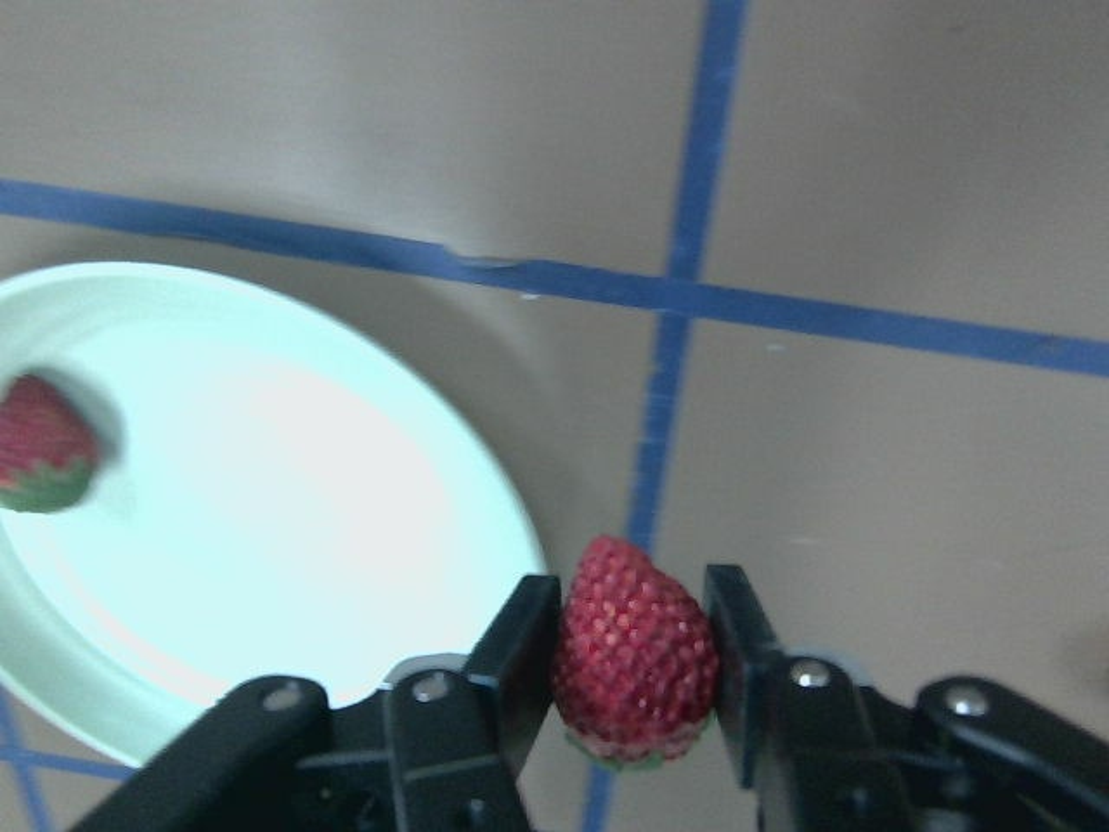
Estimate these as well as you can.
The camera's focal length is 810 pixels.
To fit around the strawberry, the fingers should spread 0.027 meters.
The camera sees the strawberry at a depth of 0.131 meters.
